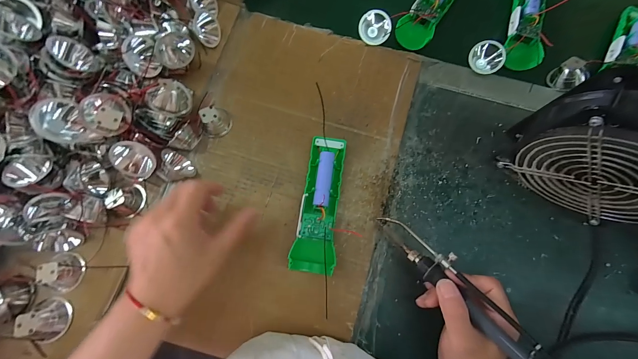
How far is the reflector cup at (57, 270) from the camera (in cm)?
29.5
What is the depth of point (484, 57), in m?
0.352
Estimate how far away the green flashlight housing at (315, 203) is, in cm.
32.2
